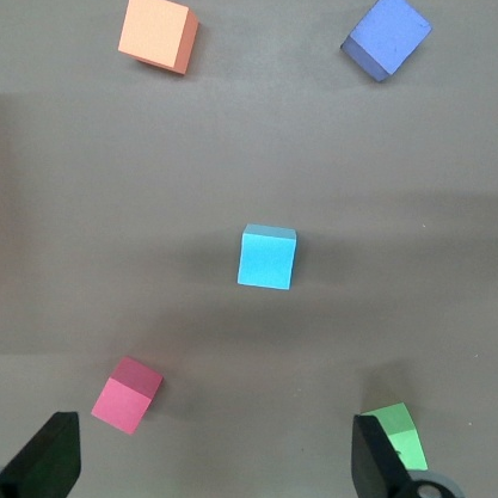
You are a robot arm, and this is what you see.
> How far sideways must you move the gripper to be aligned with the blue block at (388,35)?
right: 5.8 inches
> camera to the blue block at (388,35) distance pls
about 17.8 inches
